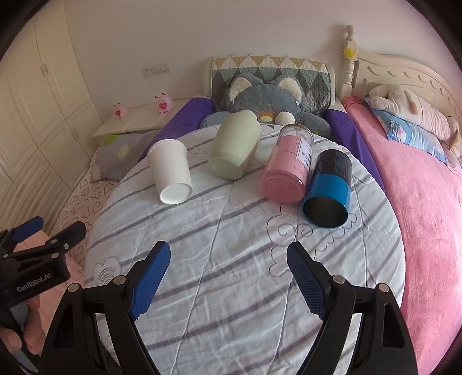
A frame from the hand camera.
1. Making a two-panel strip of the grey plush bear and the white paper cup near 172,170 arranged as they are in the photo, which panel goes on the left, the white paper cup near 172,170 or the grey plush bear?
the white paper cup
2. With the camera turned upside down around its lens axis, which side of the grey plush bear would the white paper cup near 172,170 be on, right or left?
right
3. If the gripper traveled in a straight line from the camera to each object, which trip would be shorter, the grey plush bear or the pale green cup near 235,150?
the pale green cup
